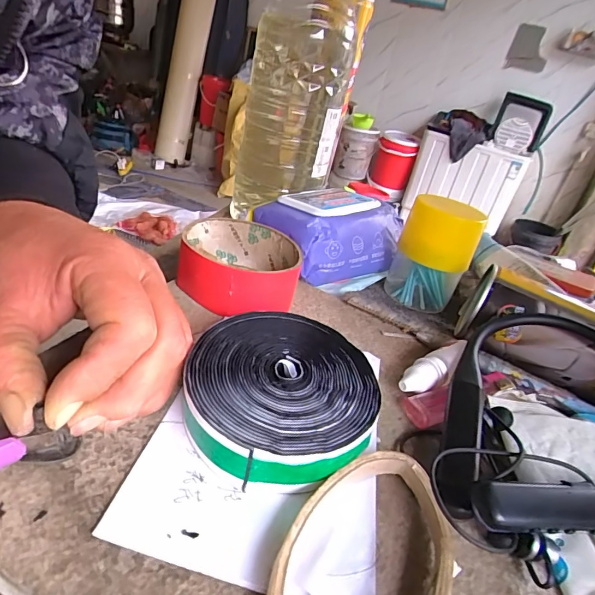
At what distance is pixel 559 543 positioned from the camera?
0.185 m

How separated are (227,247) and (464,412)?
0.206m

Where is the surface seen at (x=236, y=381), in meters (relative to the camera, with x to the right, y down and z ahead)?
(-0.029, 0.040, 0.202)

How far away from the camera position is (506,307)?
0.302 m

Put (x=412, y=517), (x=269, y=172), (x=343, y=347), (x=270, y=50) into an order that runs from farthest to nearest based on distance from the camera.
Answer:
1. (x=269, y=172)
2. (x=270, y=50)
3. (x=343, y=347)
4. (x=412, y=517)

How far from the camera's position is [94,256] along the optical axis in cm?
18.6

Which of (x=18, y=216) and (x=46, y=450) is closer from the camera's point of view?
(x=46, y=450)

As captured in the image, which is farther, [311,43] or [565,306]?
[311,43]

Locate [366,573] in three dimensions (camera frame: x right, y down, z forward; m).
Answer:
(0.026, 0.105, 0.162)

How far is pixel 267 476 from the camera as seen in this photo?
17.8 centimetres

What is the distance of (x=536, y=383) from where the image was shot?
0.275 m

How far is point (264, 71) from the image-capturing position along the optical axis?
38.6cm

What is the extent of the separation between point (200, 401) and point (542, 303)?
0.794 ft

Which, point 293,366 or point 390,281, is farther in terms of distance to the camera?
point 390,281

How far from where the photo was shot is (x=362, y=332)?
0.306 metres

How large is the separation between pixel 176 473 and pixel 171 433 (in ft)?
0.071

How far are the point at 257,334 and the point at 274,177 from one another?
0.233m

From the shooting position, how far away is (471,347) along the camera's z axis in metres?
0.271

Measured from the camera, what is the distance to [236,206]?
1.489 ft

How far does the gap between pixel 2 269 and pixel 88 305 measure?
0.159 ft

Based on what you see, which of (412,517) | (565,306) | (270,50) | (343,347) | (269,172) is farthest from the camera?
(269,172)

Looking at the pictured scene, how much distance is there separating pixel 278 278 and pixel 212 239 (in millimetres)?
76

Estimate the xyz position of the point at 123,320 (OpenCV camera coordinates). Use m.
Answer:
(-0.070, 0.009, 0.171)
